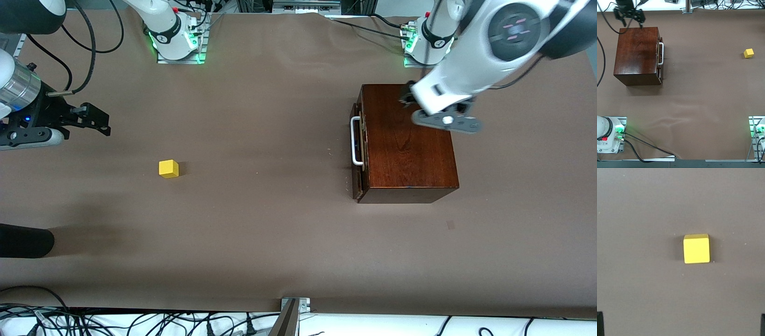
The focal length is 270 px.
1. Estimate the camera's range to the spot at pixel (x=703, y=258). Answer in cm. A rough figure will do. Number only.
53
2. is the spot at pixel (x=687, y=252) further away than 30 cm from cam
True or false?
true
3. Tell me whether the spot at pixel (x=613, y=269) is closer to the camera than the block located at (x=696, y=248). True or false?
false
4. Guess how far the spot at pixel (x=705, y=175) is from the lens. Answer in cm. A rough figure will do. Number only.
54
